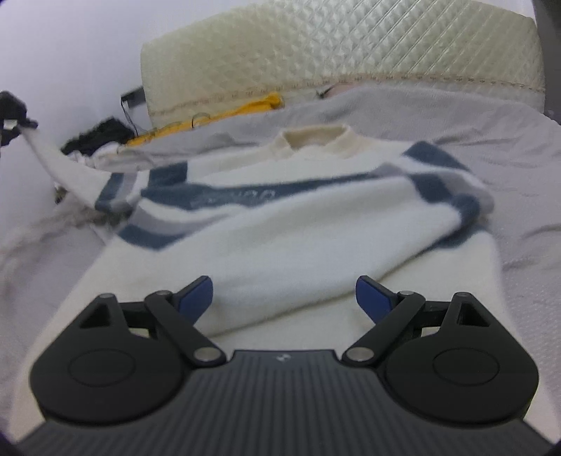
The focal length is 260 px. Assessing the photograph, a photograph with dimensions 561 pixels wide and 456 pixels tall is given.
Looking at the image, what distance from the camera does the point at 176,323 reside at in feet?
0.221

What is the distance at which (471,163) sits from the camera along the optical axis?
365 mm

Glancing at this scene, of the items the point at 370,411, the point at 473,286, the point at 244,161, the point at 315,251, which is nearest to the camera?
the point at 370,411

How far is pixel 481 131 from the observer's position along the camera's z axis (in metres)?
0.457

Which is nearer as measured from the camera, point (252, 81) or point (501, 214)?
point (501, 214)

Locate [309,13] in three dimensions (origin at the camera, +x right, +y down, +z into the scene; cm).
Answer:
(8.4, -74.0, 71.2)

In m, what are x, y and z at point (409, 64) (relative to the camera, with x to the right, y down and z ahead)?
(0.445, -0.553, 0.733)

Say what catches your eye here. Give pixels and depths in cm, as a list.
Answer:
- sweater (280,224): 23.0 cm

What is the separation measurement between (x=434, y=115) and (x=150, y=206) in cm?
61.8

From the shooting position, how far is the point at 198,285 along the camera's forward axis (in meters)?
0.113

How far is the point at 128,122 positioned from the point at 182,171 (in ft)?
3.187

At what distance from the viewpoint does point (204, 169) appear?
1.491 ft

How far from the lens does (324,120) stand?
1.847 feet

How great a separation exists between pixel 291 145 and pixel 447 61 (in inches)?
30.17

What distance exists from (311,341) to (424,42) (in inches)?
40.45

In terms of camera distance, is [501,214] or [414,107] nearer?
[501,214]

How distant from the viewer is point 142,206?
0.335m

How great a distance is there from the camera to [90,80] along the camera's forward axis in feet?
3.329
